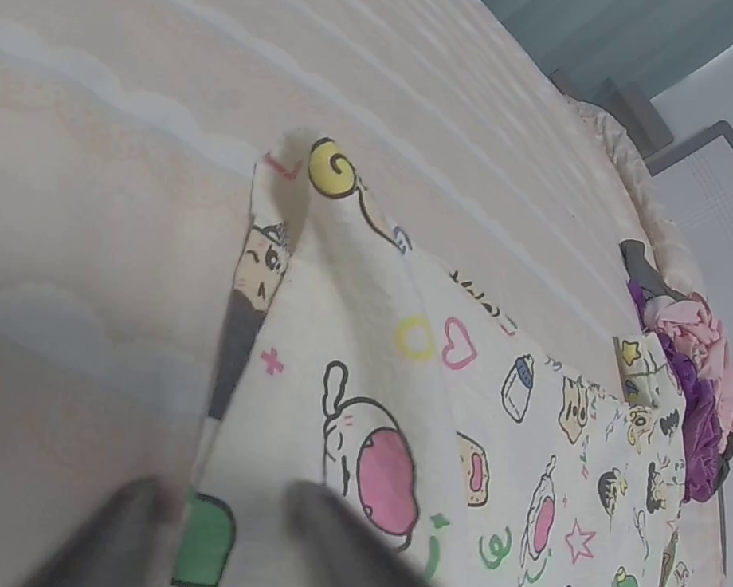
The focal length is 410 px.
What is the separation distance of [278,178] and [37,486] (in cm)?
11.4

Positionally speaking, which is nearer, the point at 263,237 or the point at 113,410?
the point at 113,410

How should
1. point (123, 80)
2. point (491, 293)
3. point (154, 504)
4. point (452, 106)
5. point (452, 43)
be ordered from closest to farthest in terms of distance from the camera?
point (154, 504)
point (123, 80)
point (491, 293)
point (452, 106)
point (452, 43)

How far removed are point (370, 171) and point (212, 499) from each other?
0.486ft

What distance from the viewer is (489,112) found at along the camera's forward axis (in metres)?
0.394

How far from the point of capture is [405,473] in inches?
4.45

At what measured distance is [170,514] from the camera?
75mm

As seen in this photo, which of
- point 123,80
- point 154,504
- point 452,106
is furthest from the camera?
point 452,106

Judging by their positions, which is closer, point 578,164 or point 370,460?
point 370,460

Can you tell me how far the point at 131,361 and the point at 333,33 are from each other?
229mm

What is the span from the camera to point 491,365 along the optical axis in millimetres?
190

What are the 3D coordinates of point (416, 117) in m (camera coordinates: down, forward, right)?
(-0.107, 0.252, 0.035)

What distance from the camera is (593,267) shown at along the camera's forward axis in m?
0.445

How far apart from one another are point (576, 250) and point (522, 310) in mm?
211

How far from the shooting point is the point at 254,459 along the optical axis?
8.9cm

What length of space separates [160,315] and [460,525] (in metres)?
0.104

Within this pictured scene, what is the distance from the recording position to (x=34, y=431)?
0.197ft

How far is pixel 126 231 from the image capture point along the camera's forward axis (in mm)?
90

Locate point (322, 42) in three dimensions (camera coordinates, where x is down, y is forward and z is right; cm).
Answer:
(-14.0, 21.1, -1.7)

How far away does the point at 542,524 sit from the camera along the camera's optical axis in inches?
7.42

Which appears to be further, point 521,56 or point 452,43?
point 521,56

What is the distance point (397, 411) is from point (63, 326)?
0.088 metres

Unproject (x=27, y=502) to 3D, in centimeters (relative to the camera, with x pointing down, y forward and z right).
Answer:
(4.2, 5.5, -6.0)
